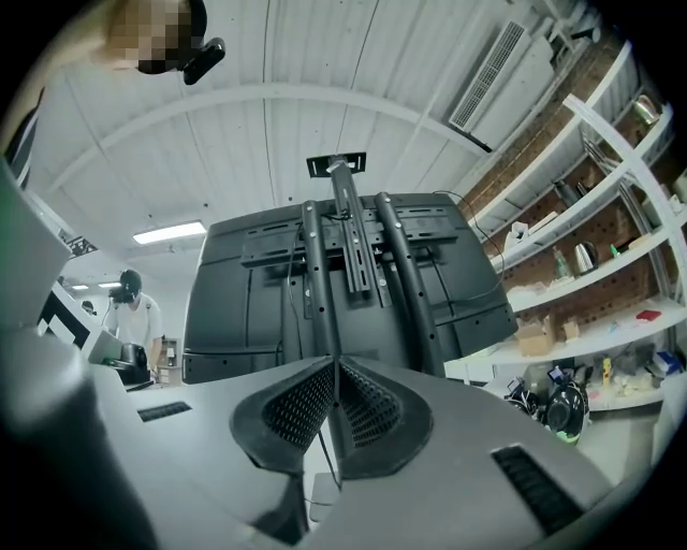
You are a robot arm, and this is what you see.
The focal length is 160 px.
If I'm looking through this camera, how far away is the point at (x=257, y=161)?
Answer: 1.46 meters
Depth estimate for the point at (x=228, y=351), please.
Answer: 0.39 meters
If I'm looking through this camera, how far away is the point at (x=457, y=157)?
Answer: 1.56 meters
Find which of the point at (x=340, y=334) and the point at (x=382, y=188) lies farther from the camera.
Answer: The point at (x=382, y=188)
The point at (x=452, y=168) vs the point at (x=278, y=220): how much deeper into the scene is the first?
Answer: 1.12 meters
Not the pixel distance, the real one: how far is the point at (x=257, y=161) from the point at (x=457, y=157)?
Answer: 2.45 meters
